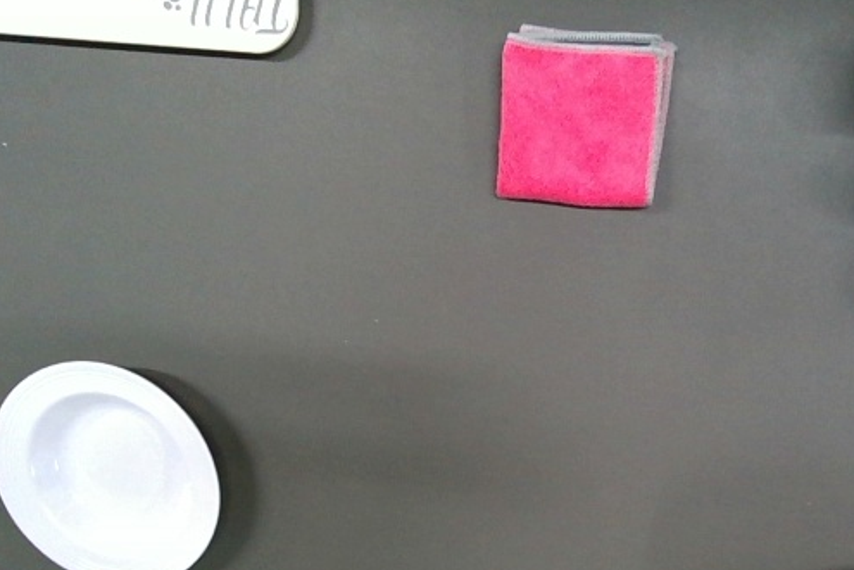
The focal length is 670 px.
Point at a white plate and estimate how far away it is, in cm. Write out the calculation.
Position in the image: (100, 465)
Edge pixels: (17, 386), (193, 562)
Size in the image = √((193 − 17)² + (562 − 386)²) = 249 px
Physical size ≈ 22.1 cm
Distance = focal length × physical size ÷ size in the image = 670 × 22.1 ÷ 249 = 59.5 cm
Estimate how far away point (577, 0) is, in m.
0.486
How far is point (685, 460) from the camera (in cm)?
56.6
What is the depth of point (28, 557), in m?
0.675
